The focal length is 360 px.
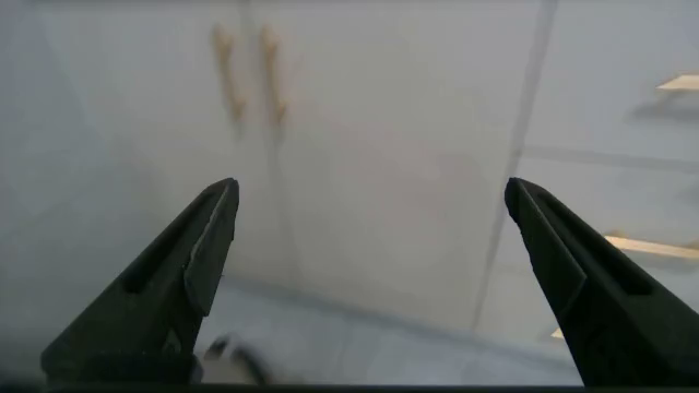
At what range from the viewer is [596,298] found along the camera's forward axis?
0.269 ft

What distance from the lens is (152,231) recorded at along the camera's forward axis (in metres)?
1.020

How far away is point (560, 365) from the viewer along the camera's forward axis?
0.804 meters

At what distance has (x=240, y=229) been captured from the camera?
0.912 m
